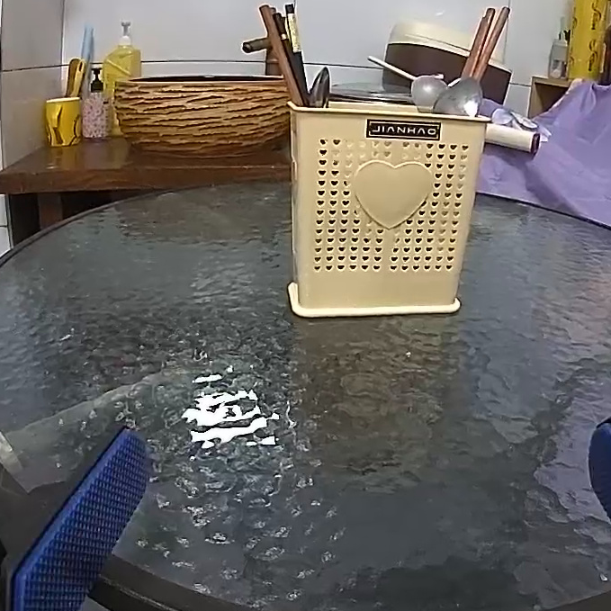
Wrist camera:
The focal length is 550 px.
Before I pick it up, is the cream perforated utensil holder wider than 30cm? No
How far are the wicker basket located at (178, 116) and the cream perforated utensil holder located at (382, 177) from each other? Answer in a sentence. The distance from the wicker basket located at (178, 116) to the cream perforated utensil holder located at (382, 177) is 66.0cm.
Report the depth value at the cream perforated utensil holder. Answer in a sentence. The cream perforated utensil holder lies at roughly 38.4cm from the camera.
